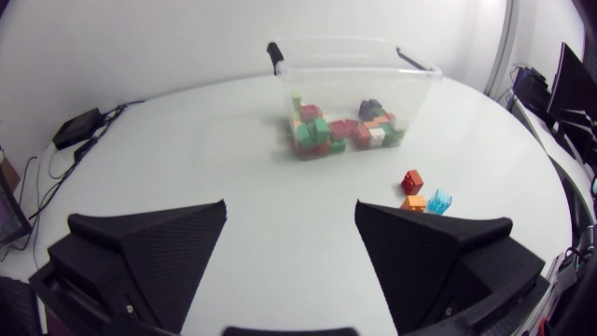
The container seen at [354, 69] lies at roughly 24.9cm from the camera.
The estimated distance from the container seen at [354, 69] to point [424, 140] is 29.3cm.
The distance separating the light blue brick seen at [439, 198] and point [369, 145] is roughly 16.8cm.
Along the camera's viewing axis, the light blue brick seen at [439, 198] is 27.0cm out.
A straight line from point [199, 144] to point [303, 42] would be 30.2cm long.
From where the picture was taken, point [290, 49] is about 38.2cm away.
Seen from the camera, point [328, 53] lies at a depth of 40.1cm.
